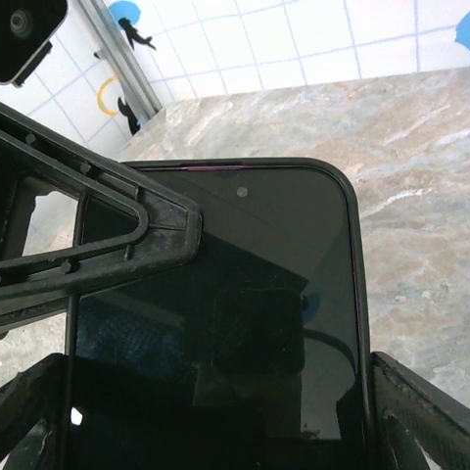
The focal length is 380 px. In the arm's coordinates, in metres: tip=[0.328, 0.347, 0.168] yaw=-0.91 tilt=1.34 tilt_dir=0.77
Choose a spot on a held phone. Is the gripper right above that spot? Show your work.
Held phone: pixel (215, 323)
Spot straight below the gripper: (217, 375)
Error right in the picture ≈ 0.004 m
Error up in the picture ≈ 0.008 m
Picture right, in the arm's axes = (cos(yaw), sin(yaw)) = (cos(-0.91), sin(-0.91)) = (0.614, -0.790)
Picture up, in the arm's axes = (-sin(yaw), cos(yaw)) = (0.790, 0.614)
Move = error right · picture right + error up · picture up = 0.004 · (0.614, -0.790) + 0.008 · (0.790, 0.614) = (0.009, 0.002) m
Goal = tip + move = (0.328, 0.347) + (0.009, 0.002) = (0.337, 0.349) m
Length of the move = √(0.009² + 0.002²) = 0.009 m
Lined up (within 0.02 m)? 0.009 < 0.02, so yes
